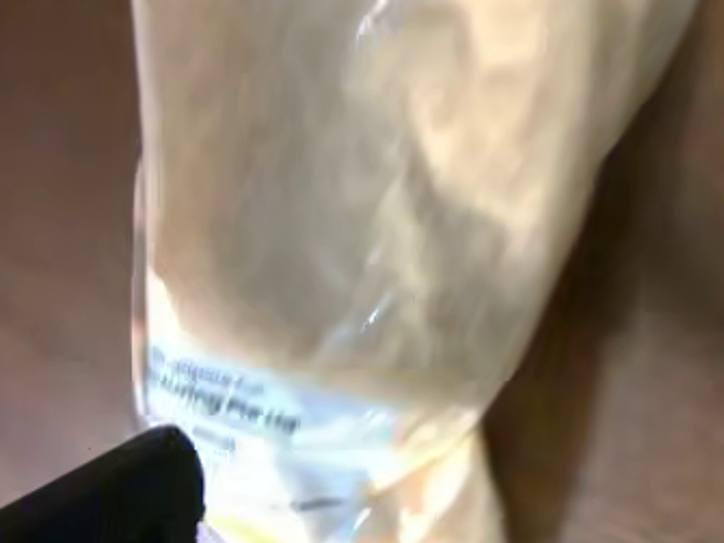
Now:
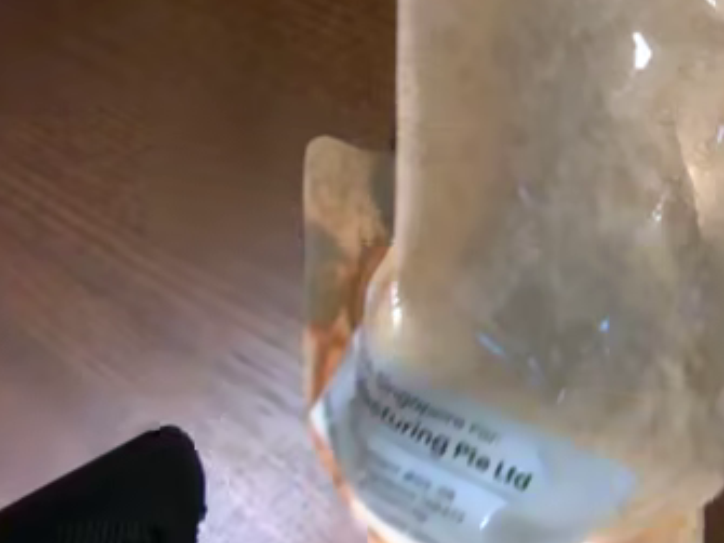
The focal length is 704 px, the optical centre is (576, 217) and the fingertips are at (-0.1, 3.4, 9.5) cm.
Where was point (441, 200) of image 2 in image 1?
[188, 193]
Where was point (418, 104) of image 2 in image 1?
[158, 119]
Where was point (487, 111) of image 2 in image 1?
[224, 111]
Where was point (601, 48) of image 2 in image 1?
[334, 41]
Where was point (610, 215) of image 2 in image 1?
[353, 187]
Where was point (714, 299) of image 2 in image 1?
[452, 248]
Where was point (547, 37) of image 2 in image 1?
[281, 39]
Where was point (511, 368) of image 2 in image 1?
[265, 328]
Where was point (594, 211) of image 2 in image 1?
[338, 185]
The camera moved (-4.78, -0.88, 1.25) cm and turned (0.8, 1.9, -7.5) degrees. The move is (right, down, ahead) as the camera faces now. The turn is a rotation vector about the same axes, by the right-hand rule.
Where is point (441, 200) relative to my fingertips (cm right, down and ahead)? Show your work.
Same point in image 1: (188, 193)
Lens distortion: small
Corrected for the turn = (188, 193) rotated by (-0.8, -1.9, 7.5) degrees = (163, 150)
Parallax in x = 163 − 441 = -278 px
Pixels from centre = 163 − 576 = -413 px
Depth = (focal length × move right − pixels from centre × move ahead) ÷ parallax = (704 × (-4.78) − (-413) × 1.25) ÷ (-278) = (-3365.12 − (-516.25)) ÷ (-278) = -2848.87 ÷ (-278) = 10.2 cm
Right of the camera = (x − centre x) × depth ÷ focal length = (441 − 576) × 10.2 ÷ 704 = -2.0 cm
Down from the camera = (y − centre y) × depth ÷ focal length = (200 − 217) × 10.2 ÷ 704 = -0.2 cm
Offset = (right, down, depth) − fingertips = (-2.0, -0.2, 10.2) − (-0.1, 3.4, 9.5) = (-1.9, -3.6, 0.7) cm
Between the fingers? no
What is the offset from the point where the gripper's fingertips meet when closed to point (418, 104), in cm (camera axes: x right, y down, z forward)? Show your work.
Same point in image 1: (158, 119)
Lens distortion: small
Corrected for the turn = (158, 119) rotated by (-0.8, -1.9, 7.5) degrees = (143, 71)
Parallax in x = 143 − 418 = -275 px
Pixels from centre = 143 − 576 = -433 px
Depth = (focal length × move right − pixels from centre × move ahead) ÷ parallax = (704 × (-4.78) − (-433) × 1.25) ÷ (-275) = (-3365.12 − (-541.25)) ÷ (-275) = -2823.87 ÷ (-275) = 10.3 cm
Right of the camera = (x − centre x) × depth ÷ focal length = (418 − 576) × 10.3 ÷ 704 = -2.3 cm
Down from the camera = (y − centre y) × depth ÷ focal length = (104 − 217) × 10.3 ÷ 704 = -1.7 cm
Offset = (right, down, depth) − fingertips = (-2.3, -1.7, 10.3) − (-0.1, 3.4, 9.5) = (-2.2, -5.1, 0.8) cm
Between the fingers? no
